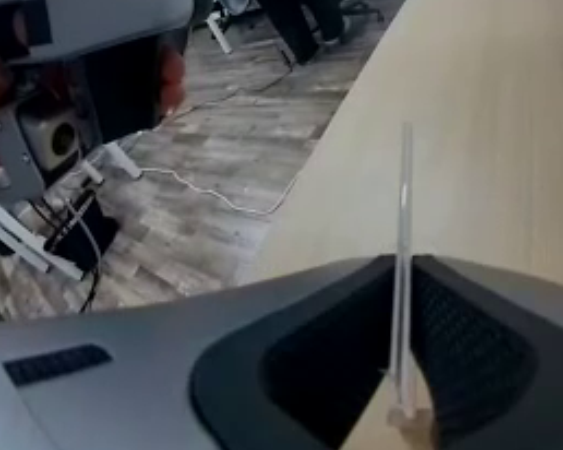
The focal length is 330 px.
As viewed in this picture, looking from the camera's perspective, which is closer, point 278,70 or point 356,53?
point 356,53

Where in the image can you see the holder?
[400,431]

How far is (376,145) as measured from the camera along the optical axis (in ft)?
1.218

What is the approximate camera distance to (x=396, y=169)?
0.335 metres

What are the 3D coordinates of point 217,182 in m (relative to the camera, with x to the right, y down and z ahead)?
(-0.357, -0.222, 1.907)

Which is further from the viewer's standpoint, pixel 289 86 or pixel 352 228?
pixel 289 86

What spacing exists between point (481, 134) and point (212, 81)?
287.0cm

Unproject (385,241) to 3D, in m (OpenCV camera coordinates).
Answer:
(0.092, 0.018, 0.300)

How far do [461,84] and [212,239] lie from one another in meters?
1.439

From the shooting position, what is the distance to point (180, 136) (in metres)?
2.444

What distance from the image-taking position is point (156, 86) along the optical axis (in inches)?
6.94

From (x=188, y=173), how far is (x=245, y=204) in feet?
1.953

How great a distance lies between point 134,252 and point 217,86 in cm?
150.8

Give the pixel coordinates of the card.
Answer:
(404, 206)

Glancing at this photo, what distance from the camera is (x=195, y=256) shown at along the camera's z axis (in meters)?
1.658

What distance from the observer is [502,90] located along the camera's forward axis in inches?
12.14

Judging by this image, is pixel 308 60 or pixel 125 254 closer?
pixel 125 254

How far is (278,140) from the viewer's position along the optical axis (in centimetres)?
185.7

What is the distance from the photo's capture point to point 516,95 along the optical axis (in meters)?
0.293
